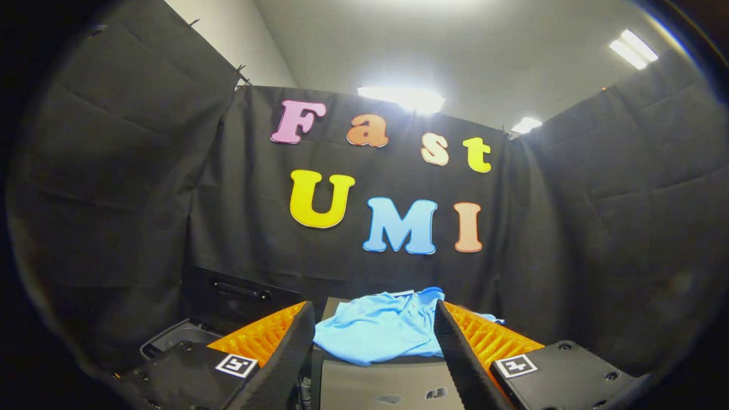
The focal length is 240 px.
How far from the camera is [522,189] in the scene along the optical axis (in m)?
1.136

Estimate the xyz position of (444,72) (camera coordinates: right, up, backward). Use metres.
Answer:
(0.897, 1.773, -2.341)

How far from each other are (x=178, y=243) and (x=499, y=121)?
3964mm

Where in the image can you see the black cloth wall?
(113,178)

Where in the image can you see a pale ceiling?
(314, 28)

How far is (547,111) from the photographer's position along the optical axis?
8.032ft

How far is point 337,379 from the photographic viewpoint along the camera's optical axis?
270 mm

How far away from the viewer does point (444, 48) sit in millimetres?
1934

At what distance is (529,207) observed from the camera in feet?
3.450

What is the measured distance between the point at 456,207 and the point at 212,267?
125.4cm

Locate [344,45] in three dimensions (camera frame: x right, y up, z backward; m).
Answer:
(-0.250, 1.967, -2.101)

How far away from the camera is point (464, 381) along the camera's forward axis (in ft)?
0.241

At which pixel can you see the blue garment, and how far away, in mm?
[377,328], 371 mm

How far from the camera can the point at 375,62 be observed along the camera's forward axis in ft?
7.741

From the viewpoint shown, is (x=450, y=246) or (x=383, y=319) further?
(x=450, y=246)

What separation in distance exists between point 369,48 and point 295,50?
0.846 m

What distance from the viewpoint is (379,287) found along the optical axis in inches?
42.76

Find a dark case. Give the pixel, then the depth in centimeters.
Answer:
(241, 299), 55.6 centimeters

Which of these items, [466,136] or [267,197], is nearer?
[267,197]

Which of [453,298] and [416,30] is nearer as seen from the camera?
[453,298]

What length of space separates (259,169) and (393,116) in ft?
2.748
